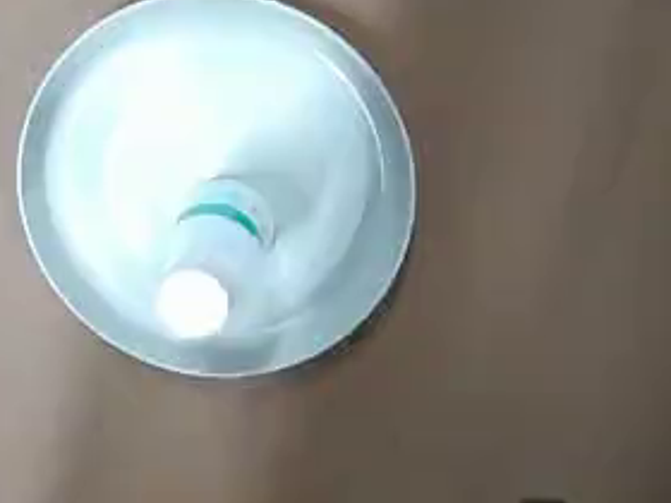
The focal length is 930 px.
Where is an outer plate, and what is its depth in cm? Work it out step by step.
Position in the image: (190, 87)
Edge pixels: (17, 184), (413, 184)
Apparent size = 413 - 17 = 396 px
True size: about 18.4 cm
Distance = focal length * true size / apparent size = 930 * 18.4 / 396 = 43.2 cm
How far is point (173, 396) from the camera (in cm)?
48.2
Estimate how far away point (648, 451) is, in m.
0.476
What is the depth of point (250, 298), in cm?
45.8
